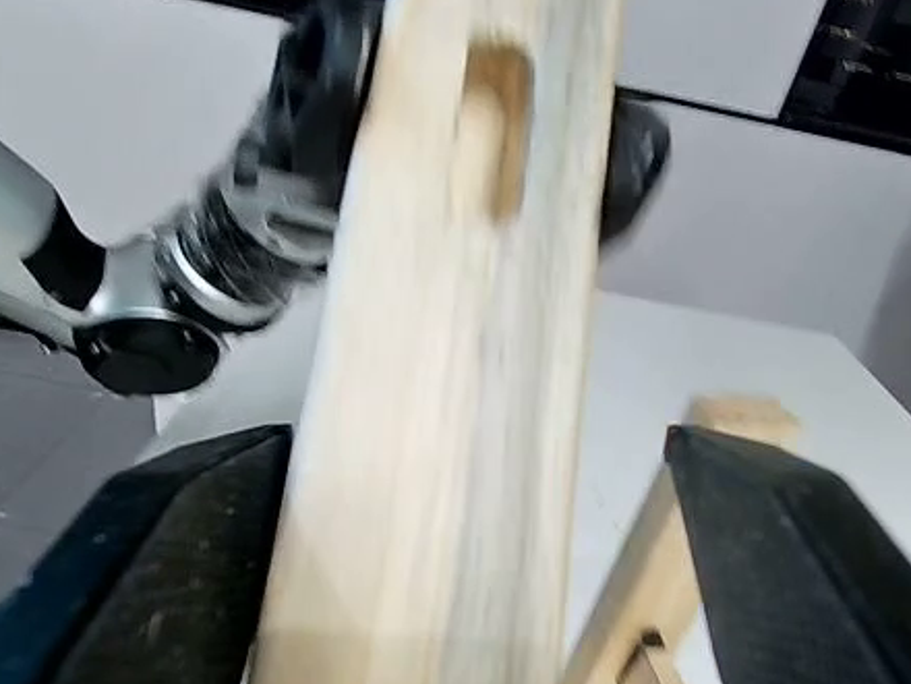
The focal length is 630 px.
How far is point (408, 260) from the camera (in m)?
0.095
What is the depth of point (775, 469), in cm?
7.6
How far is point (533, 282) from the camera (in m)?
0.097
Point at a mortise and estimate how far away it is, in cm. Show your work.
Pixel: (489, 154)
Endpoints: (482, 217), (504, 42)
Apparent size = sqrt((504 - 482)^2 + (217 - 42)^2) = 176 px
Real size ≈ 2.8 cm
Depth = focal length * real size / apparent size = 630 * 2.8 / 176 = 10.0 cm
